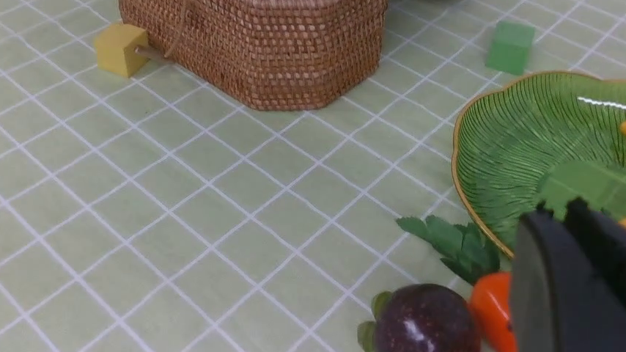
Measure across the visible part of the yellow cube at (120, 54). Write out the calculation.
Actual span ≈ 4.7 cm
Edges: (120, 23), (120, 75)
Span in pixels = 75 - 23 = 52 px
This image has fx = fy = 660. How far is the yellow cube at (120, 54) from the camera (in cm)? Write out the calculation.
Depth = focal length × actual span / span in pixels = 660 × 4.7 / 52 = 59.7 cm
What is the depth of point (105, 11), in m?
0.693
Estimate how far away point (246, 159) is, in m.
0.540
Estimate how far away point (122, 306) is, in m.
0.436
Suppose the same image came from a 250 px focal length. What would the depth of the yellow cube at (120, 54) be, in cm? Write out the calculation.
Depth = focal length × actual span / span in pixels = 250 × 4.7 / 52 = 22.6 cm
